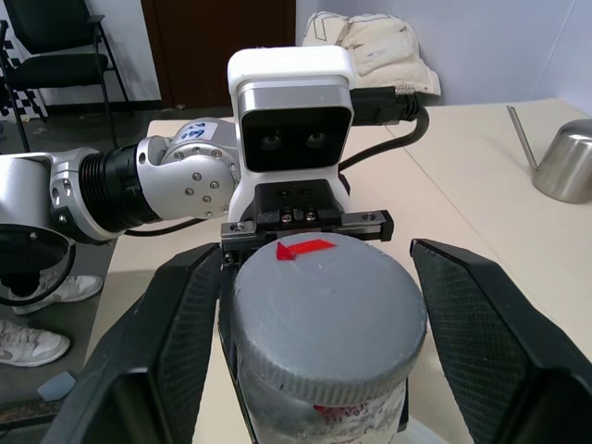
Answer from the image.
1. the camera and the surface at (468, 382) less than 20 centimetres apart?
yes
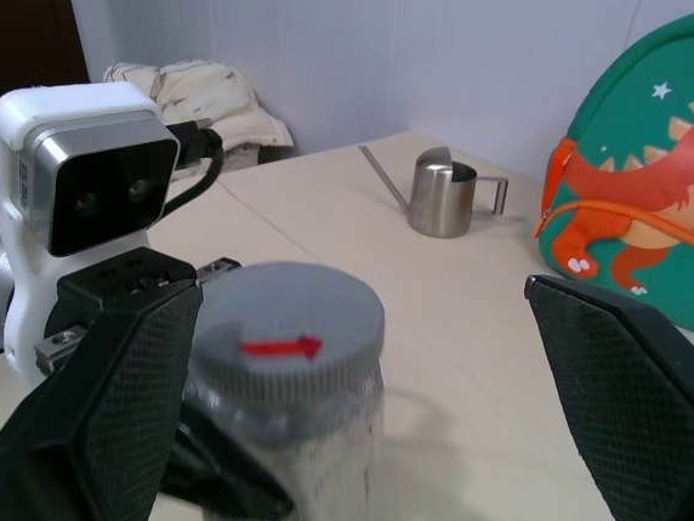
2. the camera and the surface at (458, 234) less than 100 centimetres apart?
yes
